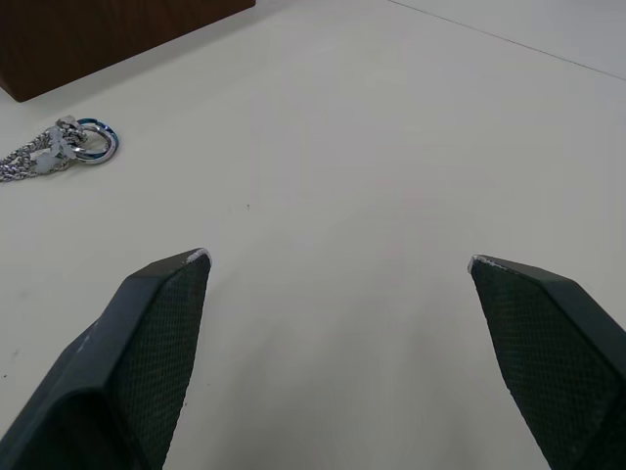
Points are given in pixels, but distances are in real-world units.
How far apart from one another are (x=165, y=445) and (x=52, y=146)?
147 mm

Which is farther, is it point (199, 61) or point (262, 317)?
point (199, 61)

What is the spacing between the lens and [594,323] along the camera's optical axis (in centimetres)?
6.3

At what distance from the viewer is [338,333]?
0.12 m

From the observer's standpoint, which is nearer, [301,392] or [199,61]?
[301,392]

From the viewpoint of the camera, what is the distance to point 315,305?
12.7cm

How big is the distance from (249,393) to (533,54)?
10.14 inches

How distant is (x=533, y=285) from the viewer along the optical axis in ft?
0.24

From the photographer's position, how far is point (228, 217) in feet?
0.49

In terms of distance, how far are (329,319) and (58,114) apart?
174 millimetres

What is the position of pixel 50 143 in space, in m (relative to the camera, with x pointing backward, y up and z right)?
(-0.164, 0.039, -0.114)

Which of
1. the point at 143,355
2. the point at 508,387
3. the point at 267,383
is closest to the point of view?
the point at 143,355

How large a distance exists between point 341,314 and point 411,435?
41 mm

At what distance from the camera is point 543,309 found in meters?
0.07

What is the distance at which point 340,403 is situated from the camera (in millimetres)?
108

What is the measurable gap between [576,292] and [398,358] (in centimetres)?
5.7

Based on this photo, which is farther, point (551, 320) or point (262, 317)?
point (262, 317)

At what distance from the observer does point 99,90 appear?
0.671 feet

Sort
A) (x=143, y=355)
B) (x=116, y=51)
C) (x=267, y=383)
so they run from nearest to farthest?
(x=143, y=355), (x=267, y=383), (x=116, y=51)

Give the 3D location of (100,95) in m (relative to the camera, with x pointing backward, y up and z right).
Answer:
(-0.202, 0.074, -0.113)

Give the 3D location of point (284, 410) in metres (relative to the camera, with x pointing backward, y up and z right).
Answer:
(-0.104, -0.048, -0.008)

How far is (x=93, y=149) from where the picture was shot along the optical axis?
17.0cm

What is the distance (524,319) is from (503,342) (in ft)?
0.04
